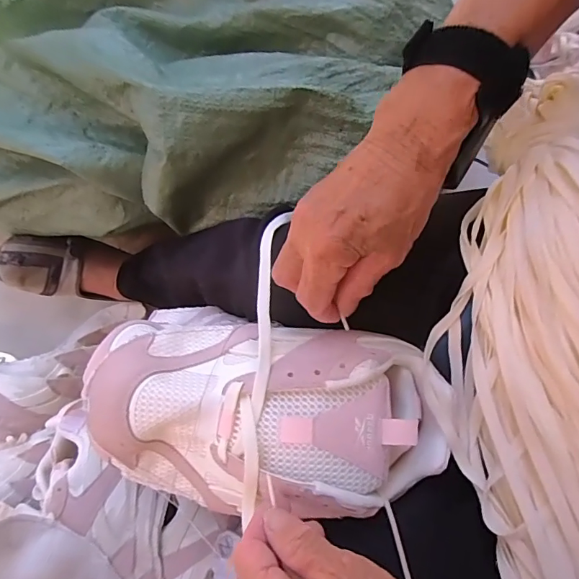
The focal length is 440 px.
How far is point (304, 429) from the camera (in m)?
0.263
